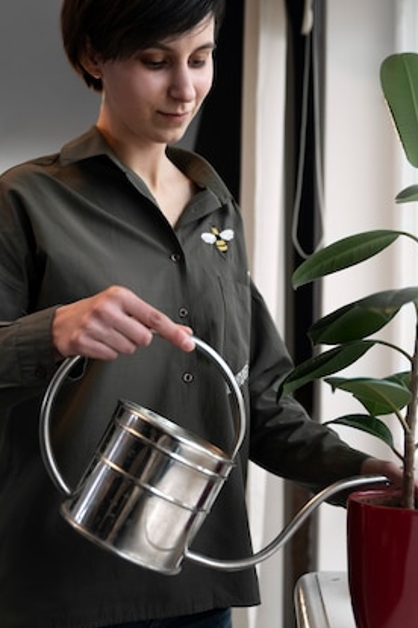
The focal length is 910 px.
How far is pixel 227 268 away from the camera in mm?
1134

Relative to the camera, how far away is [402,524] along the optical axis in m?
0.80

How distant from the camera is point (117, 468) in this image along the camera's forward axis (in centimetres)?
75

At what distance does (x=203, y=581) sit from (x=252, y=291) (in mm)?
383

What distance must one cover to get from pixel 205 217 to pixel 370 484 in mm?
389

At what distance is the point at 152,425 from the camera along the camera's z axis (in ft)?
2.39

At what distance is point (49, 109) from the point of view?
374 centimetres

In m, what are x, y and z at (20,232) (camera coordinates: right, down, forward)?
(-0.21, -0.09, 1.01)

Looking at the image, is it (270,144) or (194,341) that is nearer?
(194,341)

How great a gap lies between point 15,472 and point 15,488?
17 millimetres

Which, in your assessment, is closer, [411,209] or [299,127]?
[411,209]

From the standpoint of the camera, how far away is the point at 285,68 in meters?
2.55

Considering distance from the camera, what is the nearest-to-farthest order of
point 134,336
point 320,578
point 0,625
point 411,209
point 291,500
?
1. point 134,336
2. point 0,625
3. point 320,578
4. point 411,209
5. point 291,500

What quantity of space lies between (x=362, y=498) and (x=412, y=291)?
0.23m

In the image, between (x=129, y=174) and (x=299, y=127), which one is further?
(x=299, y=127)

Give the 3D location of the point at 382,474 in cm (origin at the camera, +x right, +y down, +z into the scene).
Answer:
(18, 17, 94)

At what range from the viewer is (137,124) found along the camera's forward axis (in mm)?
1067

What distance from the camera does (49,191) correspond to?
1.04 metres

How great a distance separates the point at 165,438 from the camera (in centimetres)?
73

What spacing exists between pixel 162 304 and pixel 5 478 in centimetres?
26

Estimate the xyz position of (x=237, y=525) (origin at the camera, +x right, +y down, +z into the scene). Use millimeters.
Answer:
(33, 250, 1079)

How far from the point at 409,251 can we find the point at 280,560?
92cm

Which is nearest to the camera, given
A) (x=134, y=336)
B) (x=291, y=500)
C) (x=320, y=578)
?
(x=134, y=336)
